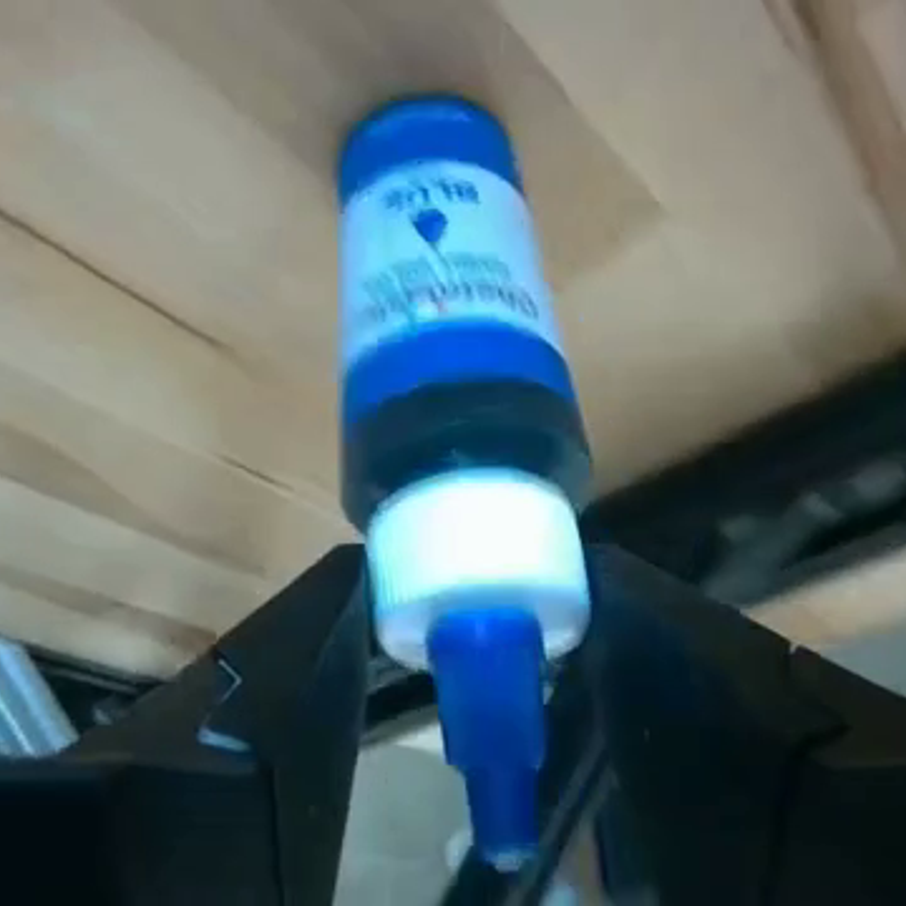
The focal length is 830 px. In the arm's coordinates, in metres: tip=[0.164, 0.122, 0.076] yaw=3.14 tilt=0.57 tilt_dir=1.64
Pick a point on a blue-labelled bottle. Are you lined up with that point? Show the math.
Blue-labelled bottle: pixel (464, 474)
Spot straight below the gripper: (448, 180)
Offset right in the image ≈ -0.004 m
Offset up in the image ≈ 0.020 m (measured in the arm's xy plane; from this camera angle, the point appears below the landing spot)
Image right, in the arm's axes = (cos(yaw), sin(yaw)) = (cos(3.14), sin(3.14)) = (-1.000, 0.002)
Image up, in the arm's axes = (-sin(yaw), cos(yaw)) = (-0.002, -1.000)
Move = offset right × image right + offset up × image up = -0.004 × (-1.000, 0.002) + 0.020 × (-0.002, -1.000) = (0.004, -0.020) m
New position = tip + move = (0.164, 0.122) + (0.004, -0.020) = (0.168, 0.102) m
Length of the move = √(0.004² + (-0.020)²) = 0.02040 m
Lined up (within 0.02 m)? 0.02040 ≥ 0.02, so no
